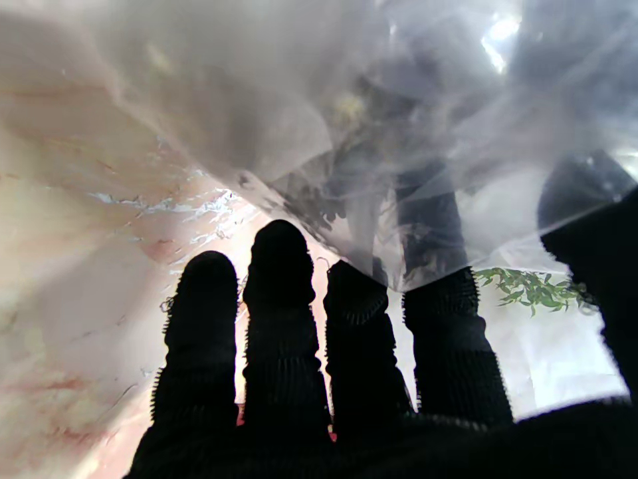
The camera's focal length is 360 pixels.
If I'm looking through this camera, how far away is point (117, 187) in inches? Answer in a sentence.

Point (117, 187) sits about 7.3 in away.

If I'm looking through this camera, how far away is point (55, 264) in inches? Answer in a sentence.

Point (55, 264) sits about 6.1 in away.

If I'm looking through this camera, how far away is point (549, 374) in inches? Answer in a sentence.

Point (549, 374) sits about 19.2 in away.

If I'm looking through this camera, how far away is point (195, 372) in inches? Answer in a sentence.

Point (195, 372) sits about 3.8 in away.

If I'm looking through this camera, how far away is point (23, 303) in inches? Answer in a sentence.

Point (23, 303) sits about 5.7 in away.

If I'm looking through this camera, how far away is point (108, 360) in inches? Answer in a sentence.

Point (108, 360) sits about 7.0 in away.

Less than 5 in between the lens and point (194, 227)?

No

